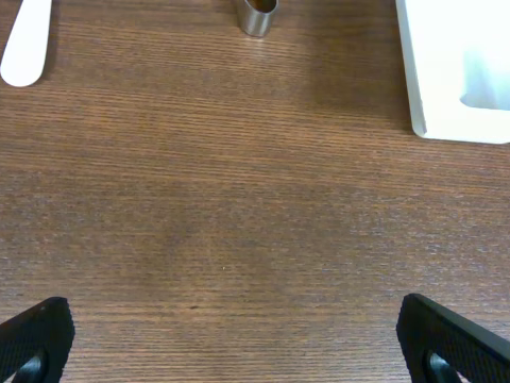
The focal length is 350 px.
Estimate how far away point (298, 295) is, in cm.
17.1
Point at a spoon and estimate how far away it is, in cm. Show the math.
Position in the image: (22, 60)
Edges: (8, 37), (46, 46)
Apparent span = √((46 - 8)² + (46 - 37)²) = 39 px
Physical span ≈ 2.2 cm
Depth = focal length × physical span / apparent span = 350 × 2.2 / 39 = 19.7 cm
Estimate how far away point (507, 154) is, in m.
0.204
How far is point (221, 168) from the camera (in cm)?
18.7
